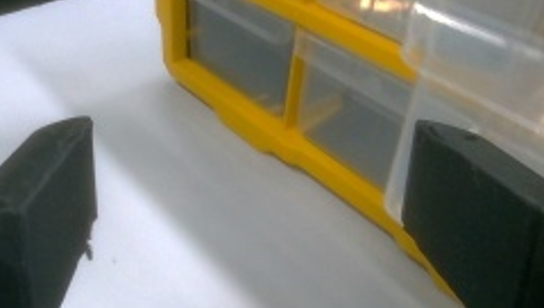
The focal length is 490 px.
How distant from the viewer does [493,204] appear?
0.084m

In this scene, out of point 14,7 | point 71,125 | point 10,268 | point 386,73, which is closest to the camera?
point 10,268

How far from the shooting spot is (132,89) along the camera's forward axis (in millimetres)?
408

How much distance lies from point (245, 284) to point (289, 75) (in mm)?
134

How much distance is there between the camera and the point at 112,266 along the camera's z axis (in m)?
0.278

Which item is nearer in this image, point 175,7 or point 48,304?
point 48,304

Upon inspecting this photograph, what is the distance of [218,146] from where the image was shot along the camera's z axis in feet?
1.197

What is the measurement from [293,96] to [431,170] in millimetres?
233

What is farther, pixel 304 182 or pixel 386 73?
pixel 304 182

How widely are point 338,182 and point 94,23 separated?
31.8cm

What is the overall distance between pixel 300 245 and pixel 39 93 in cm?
25.0

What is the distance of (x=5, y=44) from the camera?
44.2 centimetres

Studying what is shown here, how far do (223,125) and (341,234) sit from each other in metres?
0.127

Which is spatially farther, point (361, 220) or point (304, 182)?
point (304, 182)

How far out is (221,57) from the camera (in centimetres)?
37.6

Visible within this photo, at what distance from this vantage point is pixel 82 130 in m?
0.089

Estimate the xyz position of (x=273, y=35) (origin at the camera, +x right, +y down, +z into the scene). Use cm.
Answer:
(0.0, -7.4, 30.4)

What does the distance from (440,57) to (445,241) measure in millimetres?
47

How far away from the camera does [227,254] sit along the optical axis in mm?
294

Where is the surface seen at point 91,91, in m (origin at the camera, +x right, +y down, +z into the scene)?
(-0.152, -0.052, 0.399)

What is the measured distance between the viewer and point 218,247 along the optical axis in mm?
297

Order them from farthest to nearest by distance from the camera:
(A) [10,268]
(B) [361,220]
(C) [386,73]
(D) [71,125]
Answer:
(B) [361,220] → (C) [386,73] → (D) [71,125] → (A) [10,268]

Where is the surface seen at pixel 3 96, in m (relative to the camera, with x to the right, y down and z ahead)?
(-0.225, -0.048, 0.384)
